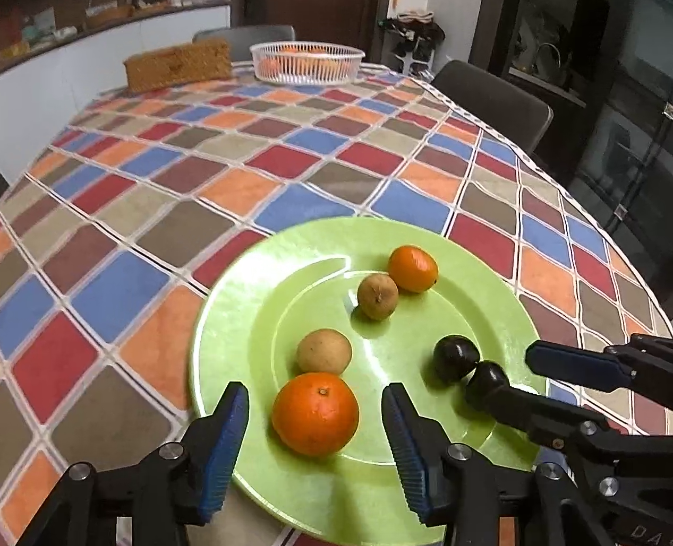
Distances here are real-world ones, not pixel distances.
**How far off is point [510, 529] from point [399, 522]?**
0.077 m

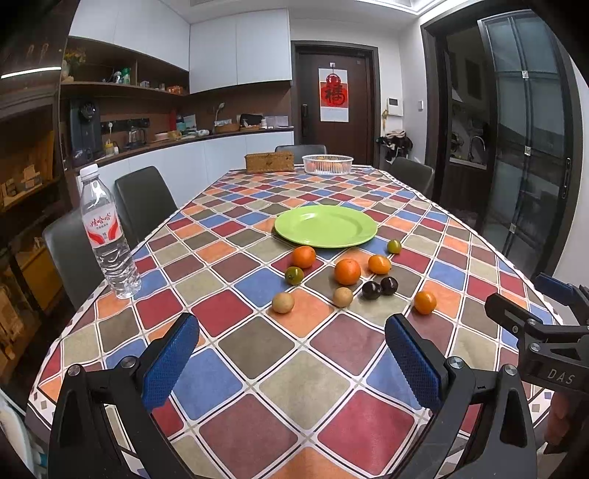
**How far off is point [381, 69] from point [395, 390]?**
2.823 m

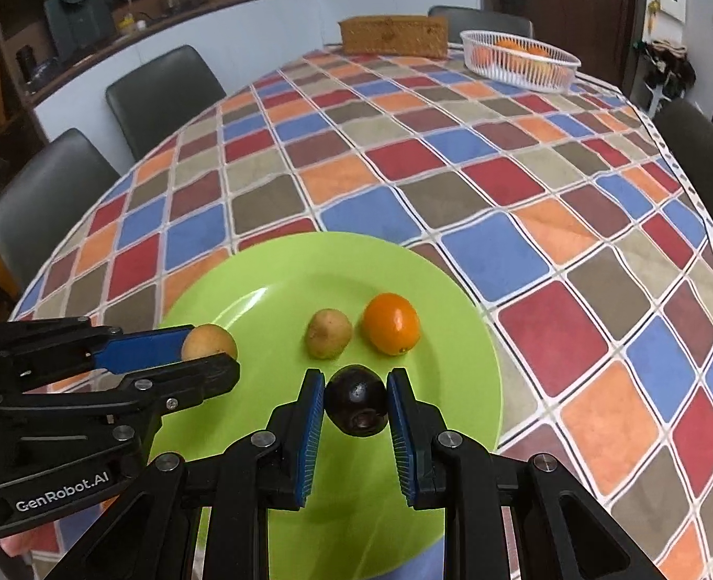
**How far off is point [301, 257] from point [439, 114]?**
0.303 m

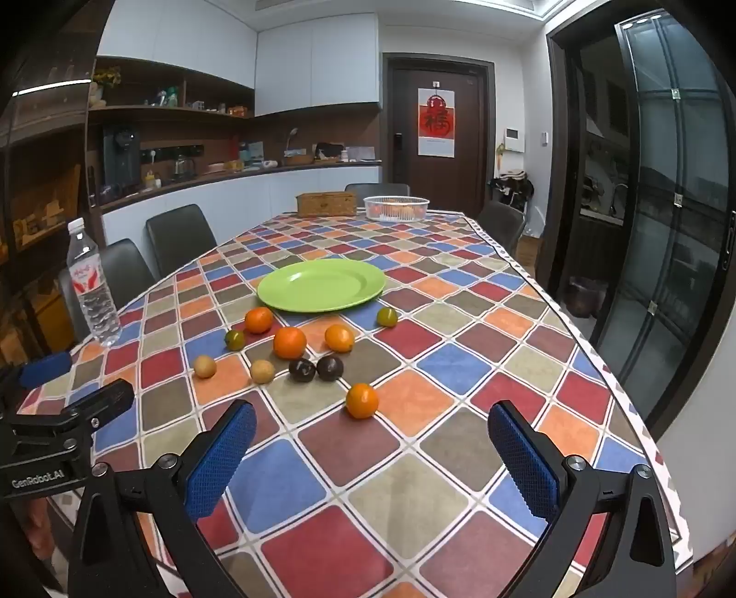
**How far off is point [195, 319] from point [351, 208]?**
0.867 m

